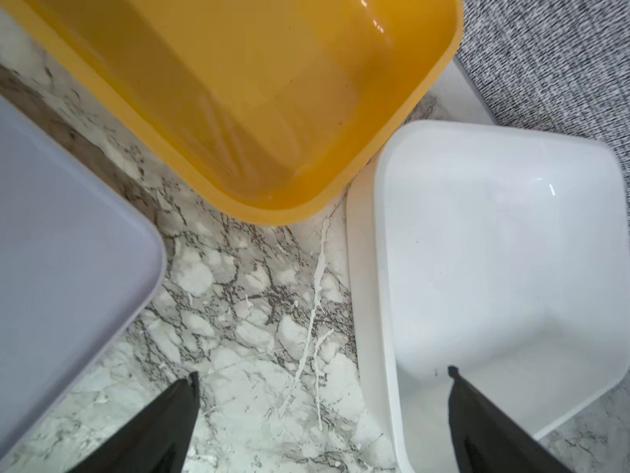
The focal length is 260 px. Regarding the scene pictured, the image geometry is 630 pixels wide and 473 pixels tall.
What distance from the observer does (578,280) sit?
32.9cm

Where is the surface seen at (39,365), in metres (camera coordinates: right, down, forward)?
(-0.162, 0.071, 0.155)

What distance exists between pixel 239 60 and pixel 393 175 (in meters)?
0.162

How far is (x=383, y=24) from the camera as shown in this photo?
241mm

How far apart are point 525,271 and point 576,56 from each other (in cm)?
22.9

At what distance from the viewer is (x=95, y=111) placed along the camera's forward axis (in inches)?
6.60

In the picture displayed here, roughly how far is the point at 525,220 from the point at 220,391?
387mm

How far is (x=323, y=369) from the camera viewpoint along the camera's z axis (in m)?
0.224

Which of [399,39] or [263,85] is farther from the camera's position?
[399,39]

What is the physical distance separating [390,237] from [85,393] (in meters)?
0.253

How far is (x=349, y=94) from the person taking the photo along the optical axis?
0.236 m

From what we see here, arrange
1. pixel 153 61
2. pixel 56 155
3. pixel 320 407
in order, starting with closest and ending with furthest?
pixel 56 155 → pixel 153 61 → pixel 320 407

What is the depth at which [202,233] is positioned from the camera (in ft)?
0.627

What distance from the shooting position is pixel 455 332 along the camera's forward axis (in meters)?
0.283

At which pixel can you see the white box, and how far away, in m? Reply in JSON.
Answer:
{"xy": [503, 267], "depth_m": 0.316}

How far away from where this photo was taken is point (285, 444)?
0.687 feet

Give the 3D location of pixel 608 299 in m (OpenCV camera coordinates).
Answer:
(0.350, 0.070, 0.310)

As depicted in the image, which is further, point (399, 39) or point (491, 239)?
point (491, 239)
